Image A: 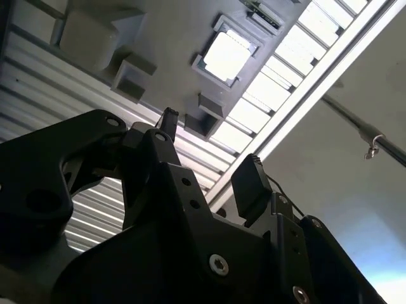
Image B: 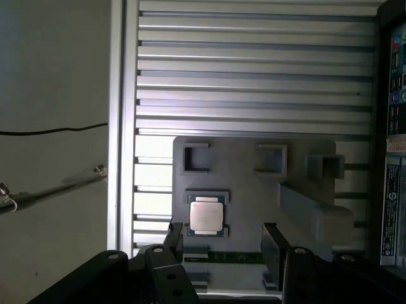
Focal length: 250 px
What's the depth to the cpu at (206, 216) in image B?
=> 12.7 in
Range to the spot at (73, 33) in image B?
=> 45.5 in
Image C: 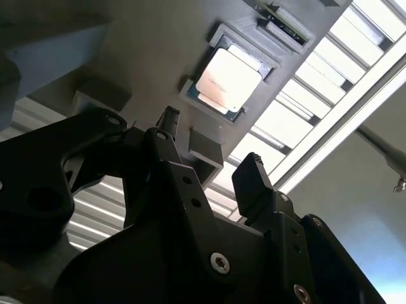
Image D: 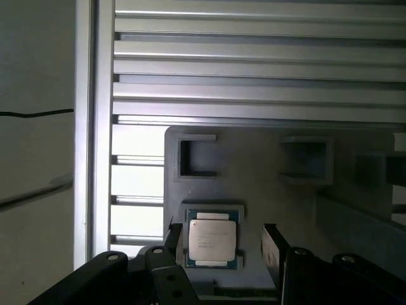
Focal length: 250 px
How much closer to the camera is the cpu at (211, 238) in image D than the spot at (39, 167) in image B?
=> 37.5 in
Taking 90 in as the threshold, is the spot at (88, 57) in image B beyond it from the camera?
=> no
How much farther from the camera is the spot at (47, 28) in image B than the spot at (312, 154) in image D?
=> 36.9 in
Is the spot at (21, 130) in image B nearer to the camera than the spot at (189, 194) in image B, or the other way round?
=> the spot at (189, 194) in image B
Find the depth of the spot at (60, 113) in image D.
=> 41.9 in
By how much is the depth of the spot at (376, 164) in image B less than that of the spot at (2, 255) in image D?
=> 30.5 in
